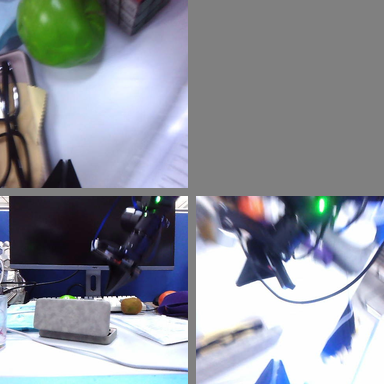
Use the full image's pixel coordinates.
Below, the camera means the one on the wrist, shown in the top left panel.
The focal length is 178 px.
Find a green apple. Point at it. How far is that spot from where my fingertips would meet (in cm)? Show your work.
Where the fingertips would meet: pixel (65, 162), depth ≈ 9.6 cm
Green apple: pixel (62, 29), depth ≈ 13.0 cm
Forward = object depth - fingertip depth = 13.0 - 9.6 = 3.4 cm
Right of the fingertips ≈ -0.5 cm
Down from the fingertips ≈ -8.4 cm
Total distance = √(forward² + right² + down²) = √(3.4² + (-0.5)² + (-8.4)²) = 9.1 cm
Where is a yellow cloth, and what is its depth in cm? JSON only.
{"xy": [35, 114], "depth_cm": 18.6}
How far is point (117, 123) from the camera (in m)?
0.18
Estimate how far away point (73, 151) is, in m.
0.18
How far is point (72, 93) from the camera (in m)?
0.20
